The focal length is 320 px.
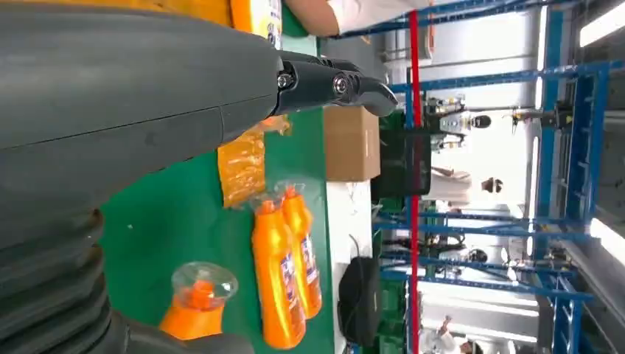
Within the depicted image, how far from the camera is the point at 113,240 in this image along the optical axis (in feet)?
1.098

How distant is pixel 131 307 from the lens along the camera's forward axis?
35.4 centimetres

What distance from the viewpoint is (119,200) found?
34.4 centimetres

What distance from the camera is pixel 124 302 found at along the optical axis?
34.6 centimetres
